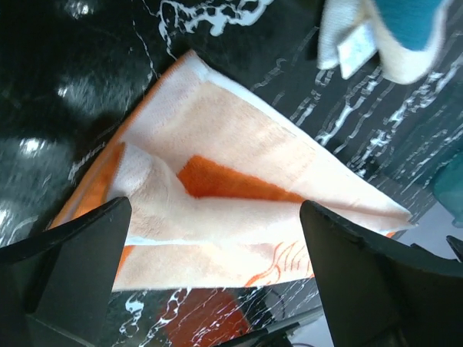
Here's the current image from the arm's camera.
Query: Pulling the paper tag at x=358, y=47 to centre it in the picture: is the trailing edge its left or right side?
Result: Right.
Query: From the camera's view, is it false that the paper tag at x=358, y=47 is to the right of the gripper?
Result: No.
